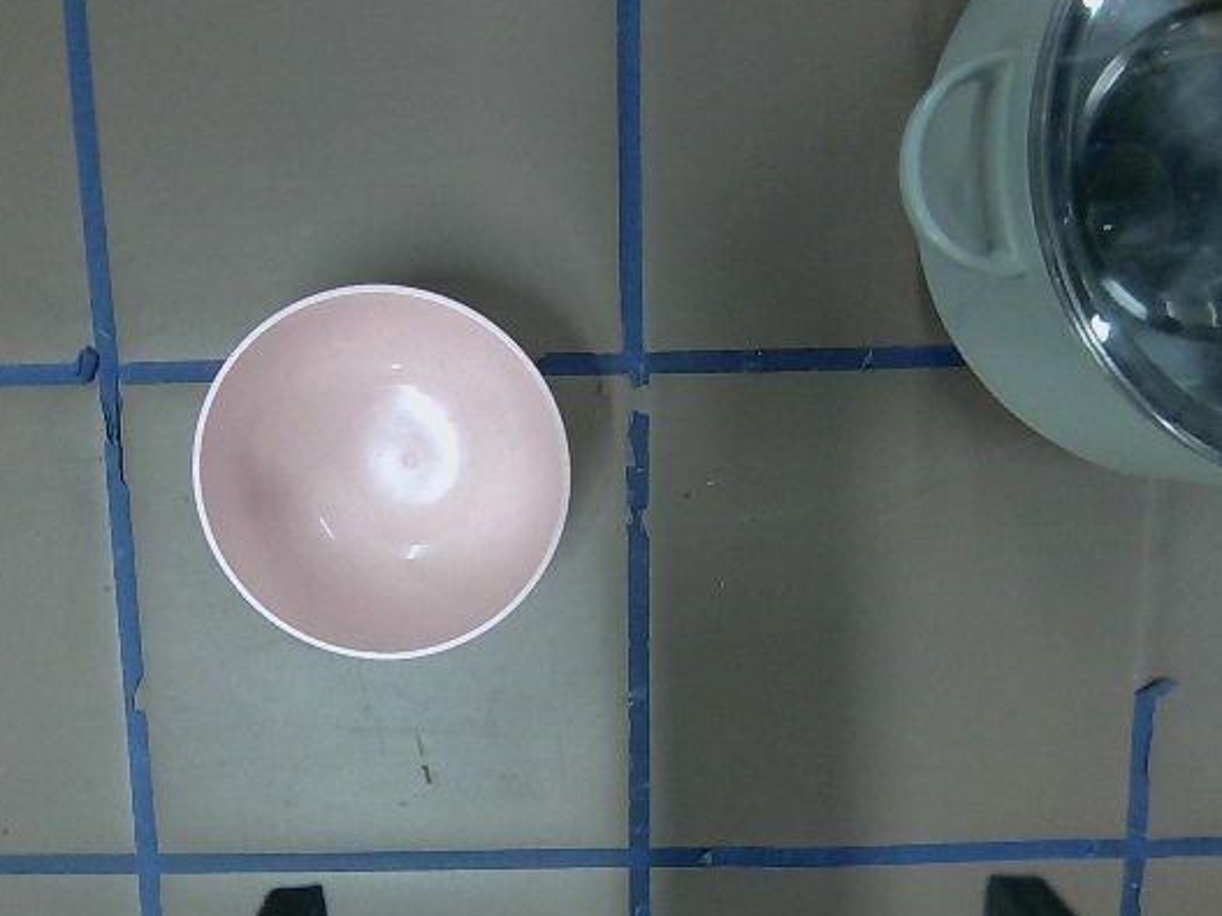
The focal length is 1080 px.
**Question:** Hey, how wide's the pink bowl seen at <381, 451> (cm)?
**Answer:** My estimate is 14.8 cm.

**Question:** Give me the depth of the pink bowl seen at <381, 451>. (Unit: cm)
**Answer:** About 48.3 cm.

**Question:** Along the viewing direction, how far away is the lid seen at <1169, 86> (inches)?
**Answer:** 16.6 in from the camera.

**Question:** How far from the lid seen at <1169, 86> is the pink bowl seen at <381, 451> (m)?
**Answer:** It's about 0.355 m.

